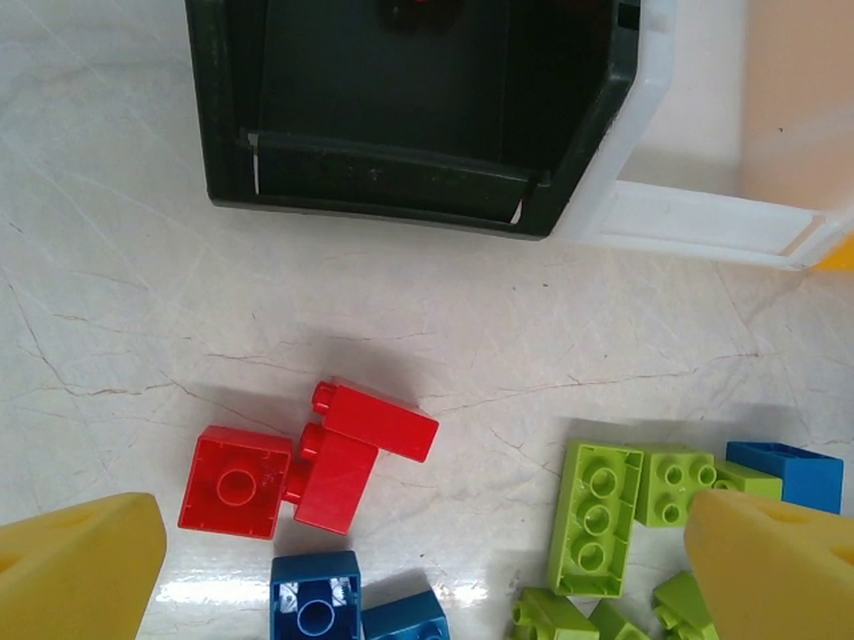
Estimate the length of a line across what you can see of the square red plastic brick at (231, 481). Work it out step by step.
Physical size: about 3.1 cm
Edge pixels: (189, 472), (280, 493)
Size in the image = sqrt((280 - 189)^2 + (493 - 472)^2) = 93 px
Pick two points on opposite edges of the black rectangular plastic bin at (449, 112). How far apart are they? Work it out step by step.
Physical size: about 12.0 cm
Edge pixels: (200, 118), (613, 118)
Size in the image = 613 - 200 = 413 px
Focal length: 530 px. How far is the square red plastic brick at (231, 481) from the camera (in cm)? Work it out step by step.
Depth = focal length * physical size / size in the image = 530 * 3.1 / 93 = 17.7 cm
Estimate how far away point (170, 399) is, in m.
0.194
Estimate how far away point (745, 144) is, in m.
0.248
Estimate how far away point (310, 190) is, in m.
0.170
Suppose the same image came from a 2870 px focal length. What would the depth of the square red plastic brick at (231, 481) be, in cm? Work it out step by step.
Depth = focal length * physical size / size in the image = 2870 * 3.1 / 93 = 95.7 cm
